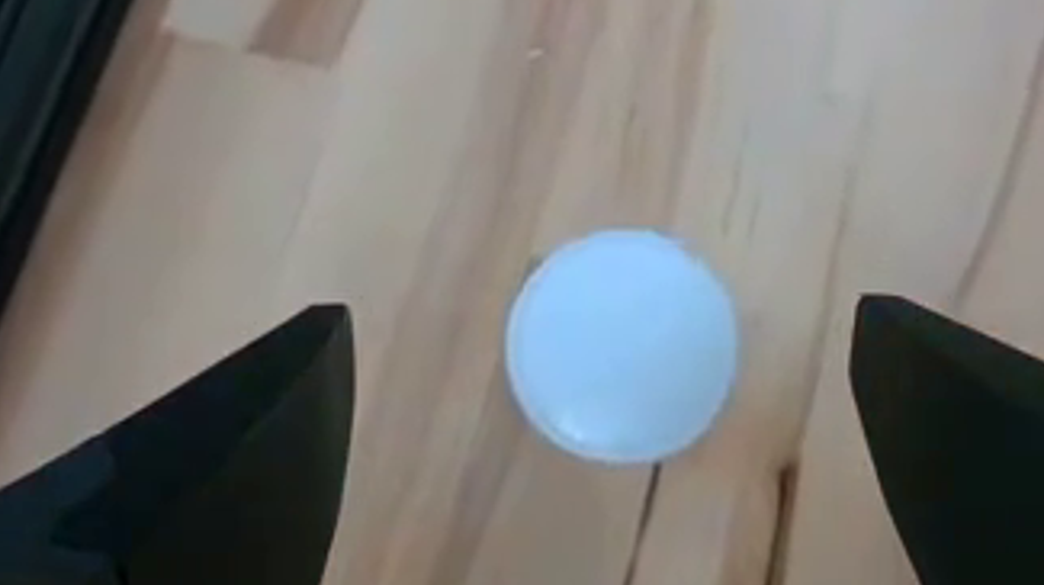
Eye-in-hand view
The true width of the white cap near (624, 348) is 2.6 cm.
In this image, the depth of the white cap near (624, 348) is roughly 11.3 cm.
